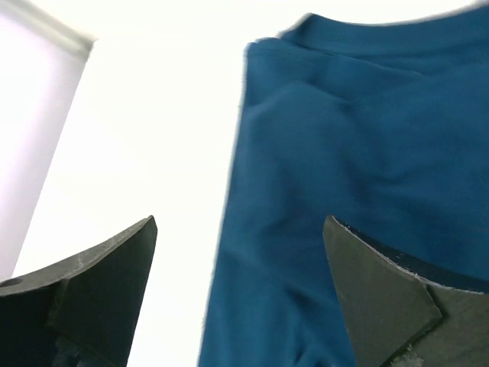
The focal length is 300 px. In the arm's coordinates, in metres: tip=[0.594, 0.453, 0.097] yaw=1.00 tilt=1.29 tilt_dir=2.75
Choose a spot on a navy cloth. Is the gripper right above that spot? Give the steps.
Navy cloth: at (364, 126)
Spot straight below the gripper: (294, 245)
Error right in the image ≈ 0.058 m
Error up in the image ≈ 0.071 m
Image right, in the arm's axes = (cos(yaw), sin(yaw)) = (cos(1.00), sin(1.00)) = (0.540, 0.841)
Image up, in the arm's axes = (-sin(yaw), cos(yaw)) = (-0.841, 0.540)
Move = error right * image right + error up * image up = 0.058 * (0.540, 0.841) + 0.071 * (-0.841, 0.540) = (-0.028, 0.087) m
Goal = tip + move = (0.594, 0.453) + (-0.028, 0.087) = (0.566, 0.540) m
Length of the move = sqrt((-0.028)^2 + 0.087^2) = 0.091 m
Lined up (within 0.02 m)? 0.091 >= 0.02, so no
